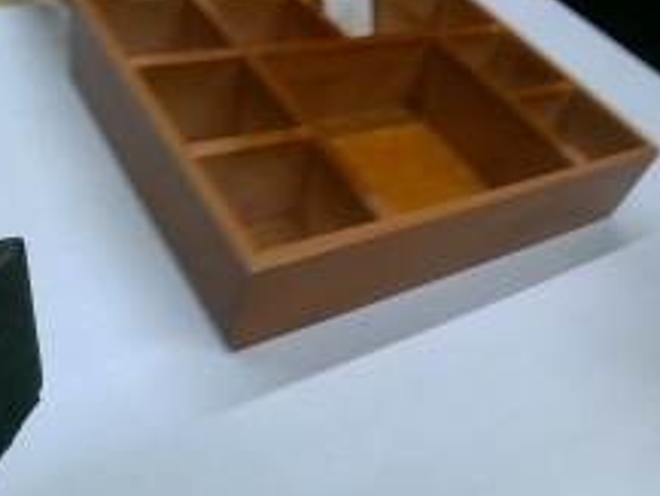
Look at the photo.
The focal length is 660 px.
<question>Out of the surface at 165,41 and the surface at 111,184, which is closer in?</question>
<answer>the surface at 111,184</answer>
<question>Where along the depth axis is the surface at 62,424, counting from the camera?</question>
<answer>0.22 m</answer>
<question>How much is the distance from the surface at 561,287 to the surface at 111,184?</question>
<answer>0.23 m</answer>
<question>Which of these is closer to the viewer: the surface at 448,272 or the surface at 323,7?</question>
<answer>the surface at 448,272</answer>
<question>please estimate depth for the surface at 561,287</question>
<answer>0.34 m</answer>
<question>Please estimate how far the surface at 448,272 lies from the surface at 62,424.</question>
<answer>0.18 m</answer>
<question>From this vantage point, how far off is the surface at 123,193?</question>
<answer>0.31 m</answer>
